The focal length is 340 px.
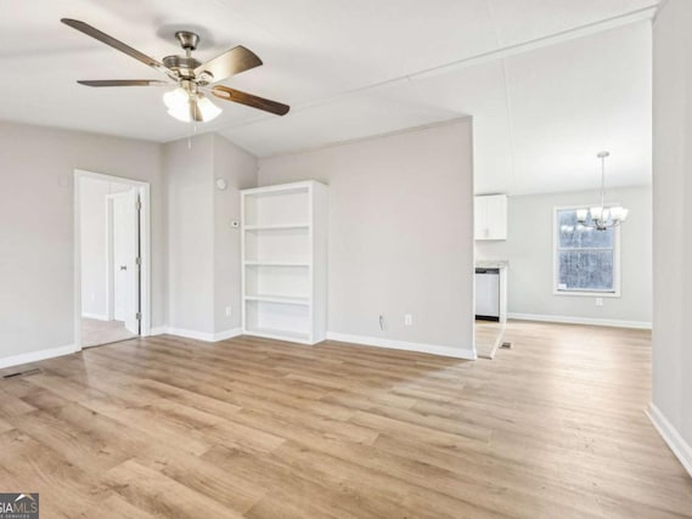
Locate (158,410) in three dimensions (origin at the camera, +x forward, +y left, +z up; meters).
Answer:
(2.50, 1.37, -1.11)

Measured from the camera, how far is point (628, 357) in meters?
3.70

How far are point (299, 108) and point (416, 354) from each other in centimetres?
301

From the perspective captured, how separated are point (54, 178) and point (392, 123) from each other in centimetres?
382

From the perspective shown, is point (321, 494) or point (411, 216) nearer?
point (321, 494)

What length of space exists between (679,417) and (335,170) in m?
3.89

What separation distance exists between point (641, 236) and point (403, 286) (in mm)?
4297

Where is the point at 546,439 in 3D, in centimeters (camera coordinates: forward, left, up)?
(207, -125, -112)

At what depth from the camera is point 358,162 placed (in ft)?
14.1

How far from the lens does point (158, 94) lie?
3209 mm

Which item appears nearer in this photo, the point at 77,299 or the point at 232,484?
the point at 232,484

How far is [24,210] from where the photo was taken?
3.56 metres

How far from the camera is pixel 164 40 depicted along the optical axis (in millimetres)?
2386

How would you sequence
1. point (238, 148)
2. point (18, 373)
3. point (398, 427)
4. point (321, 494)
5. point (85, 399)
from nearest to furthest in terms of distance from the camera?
point (321, 494) < point (398, 427) < point (85, 399) < point (18, 373) < point (238, 148)

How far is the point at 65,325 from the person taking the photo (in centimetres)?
389

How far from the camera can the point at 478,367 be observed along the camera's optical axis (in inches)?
133

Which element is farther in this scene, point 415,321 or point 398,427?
point 415,321

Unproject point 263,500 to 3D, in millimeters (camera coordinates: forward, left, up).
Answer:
(1582, 385, -1129)

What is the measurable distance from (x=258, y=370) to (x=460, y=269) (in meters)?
2.36

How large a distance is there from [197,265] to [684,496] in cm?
479

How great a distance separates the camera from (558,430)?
2168mm

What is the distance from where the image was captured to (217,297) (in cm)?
447

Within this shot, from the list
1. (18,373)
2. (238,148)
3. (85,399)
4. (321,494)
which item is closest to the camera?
(321,494)
